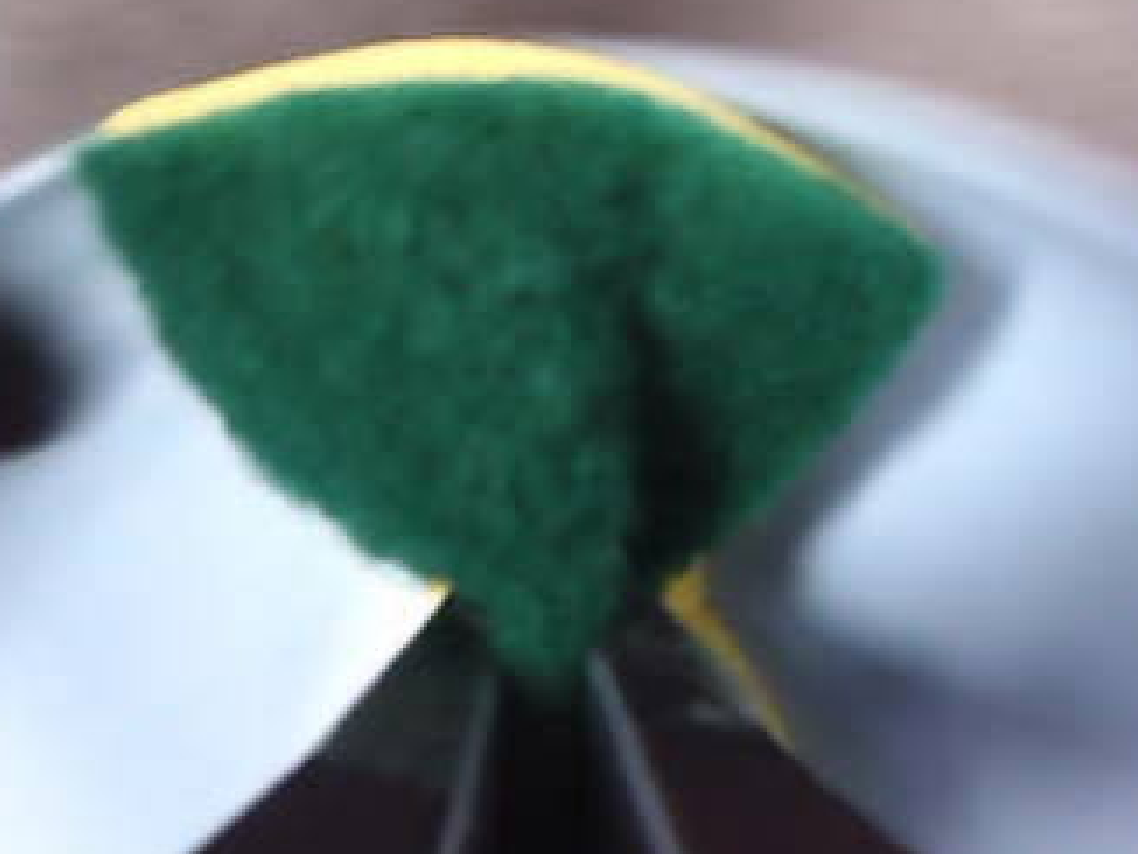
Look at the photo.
Is the breadth of the sponge smaller than 40 millimetres? Reply YES or NO. NO
Depth to the sponge, please. (in mm) Digits only. 128
